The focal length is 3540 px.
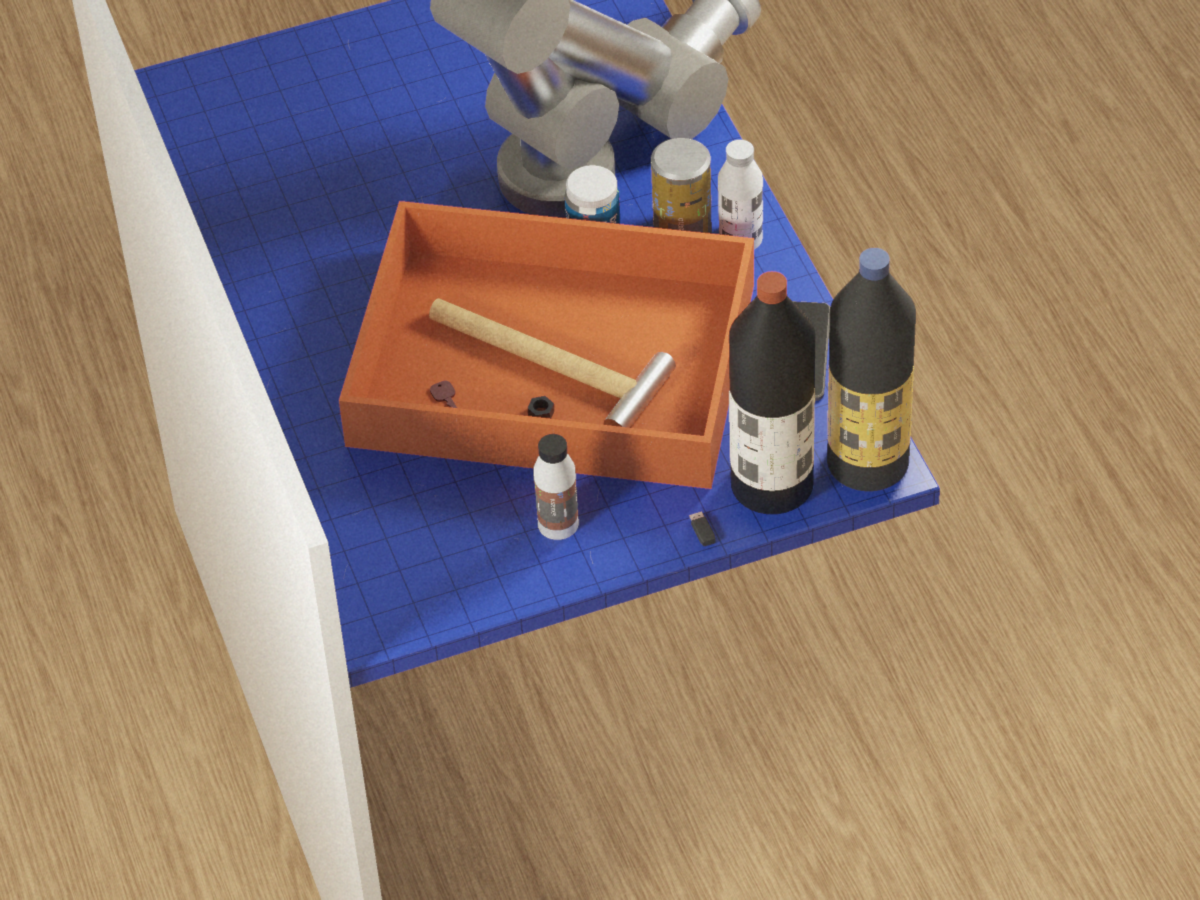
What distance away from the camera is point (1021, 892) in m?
4.38

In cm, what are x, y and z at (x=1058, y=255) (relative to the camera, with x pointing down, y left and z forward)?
(-27.9, -65.8, 508.0)

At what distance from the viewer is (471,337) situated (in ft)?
12.83

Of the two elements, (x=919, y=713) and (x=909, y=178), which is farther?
(x=909, y=178)

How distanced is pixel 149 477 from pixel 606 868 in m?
0.91

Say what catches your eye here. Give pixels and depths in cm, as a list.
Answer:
- bottle (555, 488): 366.0 cm
- hammer (565, 361): 385.1 cm

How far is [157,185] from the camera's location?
380.9 cm

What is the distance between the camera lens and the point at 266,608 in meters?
4.01

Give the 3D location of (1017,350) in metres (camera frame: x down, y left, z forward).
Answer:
(-0.140, -0.586, 4.964)

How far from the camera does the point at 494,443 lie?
12.365ft

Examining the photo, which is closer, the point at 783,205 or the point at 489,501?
the point at 489,501

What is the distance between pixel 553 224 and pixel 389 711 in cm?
92.1

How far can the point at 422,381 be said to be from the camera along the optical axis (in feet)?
12.70

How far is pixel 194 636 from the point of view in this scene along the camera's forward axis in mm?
4688

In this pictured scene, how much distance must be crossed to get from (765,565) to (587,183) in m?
0.95

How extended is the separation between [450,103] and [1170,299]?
4.329ft

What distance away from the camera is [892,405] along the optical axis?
11.987 feet
